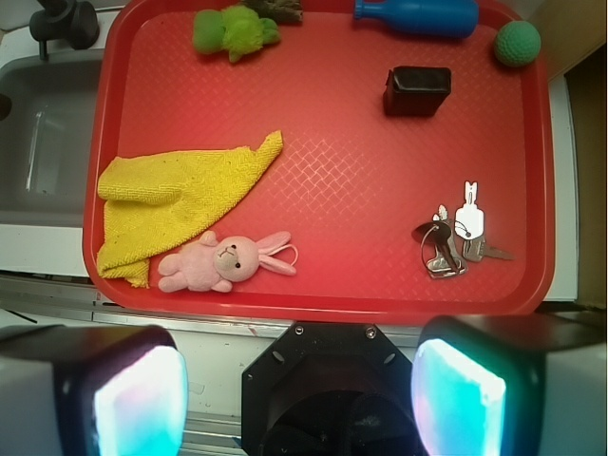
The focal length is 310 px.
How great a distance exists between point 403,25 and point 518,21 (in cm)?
11.2

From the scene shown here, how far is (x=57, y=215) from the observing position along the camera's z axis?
31.0cm

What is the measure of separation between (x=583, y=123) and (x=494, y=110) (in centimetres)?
8.3

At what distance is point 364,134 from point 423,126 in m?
0.055

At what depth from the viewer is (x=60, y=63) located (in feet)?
1.049

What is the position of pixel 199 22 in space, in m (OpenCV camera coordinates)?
(-0.079, -0.188, 0.269)

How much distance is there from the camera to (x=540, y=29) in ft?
0.839

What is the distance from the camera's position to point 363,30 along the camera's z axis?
0.287 meters

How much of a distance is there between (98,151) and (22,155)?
0.119 metres

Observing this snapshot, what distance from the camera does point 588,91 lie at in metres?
0.246

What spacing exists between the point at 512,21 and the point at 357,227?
0.802ft

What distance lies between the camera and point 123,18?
0.289 metres

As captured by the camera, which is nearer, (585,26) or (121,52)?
(585,26)

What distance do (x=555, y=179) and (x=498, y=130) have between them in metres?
0.069

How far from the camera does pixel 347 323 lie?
0.851 feet

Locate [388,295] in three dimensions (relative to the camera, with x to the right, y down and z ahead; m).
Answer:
(0.087, 0.056, 0.274)

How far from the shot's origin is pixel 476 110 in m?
0.280

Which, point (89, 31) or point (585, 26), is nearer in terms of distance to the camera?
point (585, 26)

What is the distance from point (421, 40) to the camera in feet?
0.933

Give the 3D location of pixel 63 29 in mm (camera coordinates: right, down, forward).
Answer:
(-233, -209, 293)
